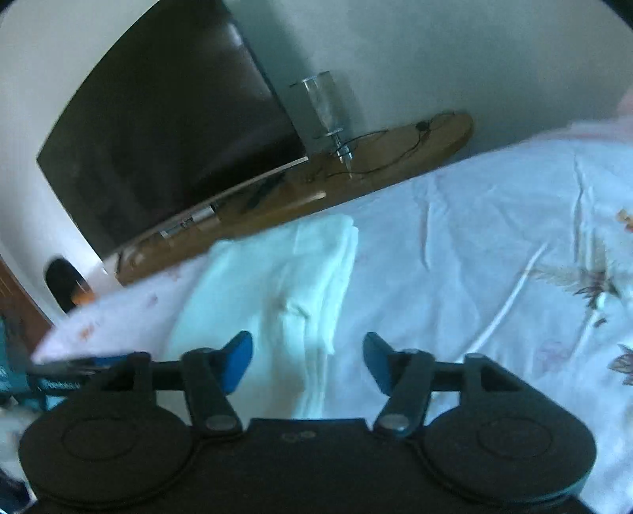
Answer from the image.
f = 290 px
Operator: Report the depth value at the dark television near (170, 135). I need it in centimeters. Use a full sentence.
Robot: The camera is separated from the dark television near (170, 135) by 79.1 centimetres.
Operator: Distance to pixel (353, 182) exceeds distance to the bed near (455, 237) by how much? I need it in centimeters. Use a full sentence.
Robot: Relative to the camera, pixel (353, 182) is deeper than the bed near (455, 237) by 44.4 centimetres.
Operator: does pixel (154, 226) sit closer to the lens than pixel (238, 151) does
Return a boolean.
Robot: false
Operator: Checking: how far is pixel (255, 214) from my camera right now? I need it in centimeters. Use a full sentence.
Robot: The distance from the camera to pixel (255, 214) is 79.9 centimetres.
